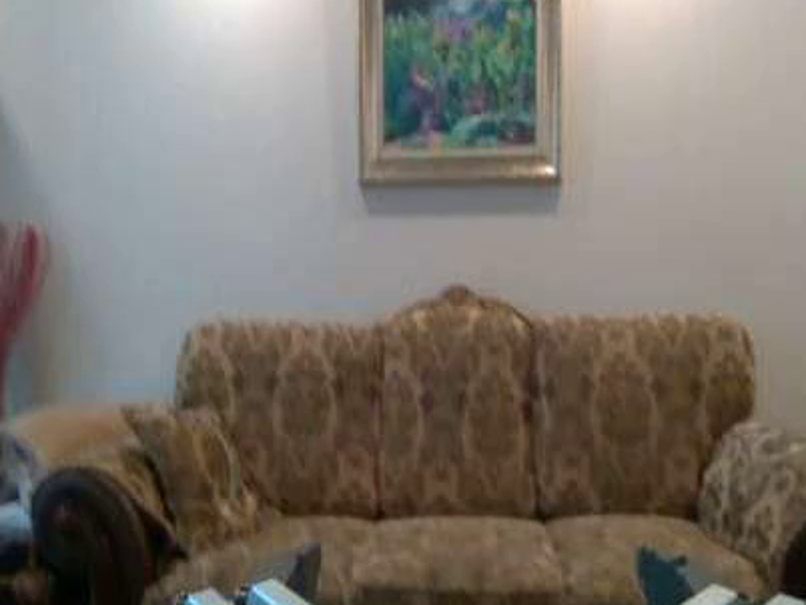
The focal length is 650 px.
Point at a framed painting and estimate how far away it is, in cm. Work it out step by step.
Location: (462, 33)
Edges: (362, 71), (559, 69)
Span in pixels = sqrt((559 - 362)^2 + (71 - 69)^2) = 197 px
Actual span: about 76.6 cm
Depth = focal length * actual span / span in pixels = 650 * 76.6 / 197 = 252.7 cm
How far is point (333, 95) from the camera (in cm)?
258.4
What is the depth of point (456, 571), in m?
1.66
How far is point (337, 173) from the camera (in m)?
2.59
